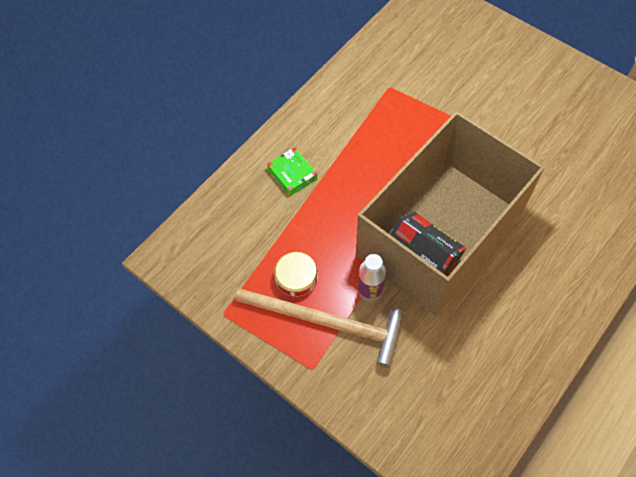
<question>If I drew a straight line from the spot at <596, 30> to the bottle near <372, 278>, how long would it be? Reply in plain English.</question>
<answer>The direct distance between the spot at <596, 30> and the bottle near <372, 278> works out to 1.84 m.</answer>
<question>distance from camera to the hammer near <334, 322>? Reply in plain English.</question>
<answer>In this image, the depth of the hammer near <334, 322> is roughly 1.31 m.</answer>
<question>Give the depth of the can near <296, 273> relative to the camera. Reply in plain English.</question>
<answer>The camera is separated from the can near <296, 273> by 1.35 m.</answer>
<question>quick check: the spot at <119, 225> or the spot at <363, 16> closer to cam? Reply in plain English.</question>
<answer>Weighing the spot at <119, 225> against the spot at <363, 16> for camera distance, the nearer is the spot at <119, 225>.</answer>
<question>Tell me how far into the scene the bottle near <372, 278> sits, measured from the camera. Reply in plain English.</question>
<answer>From where the picture was taken, the bottle near <372, 278> is about 1.27 m away.</answer>
<question>From this vantage point, how far off is the spot at <305, 286>? Reply in plain English.</question>
<answer>Looking through the camera, the spot at <305, 286> is about 1.34 m away.</answer>
<question>Report the depth value at the box near <292, 171>. Reply in plain English.</question>
<answer>In this image, the depth of the box near <292, 171> is roughly 1.47 m.</answer>
<question>The spot at <455, 272> is it farther from camera than the spot at <388, 220>? Yes or no?</question>
<answer>no</answer>
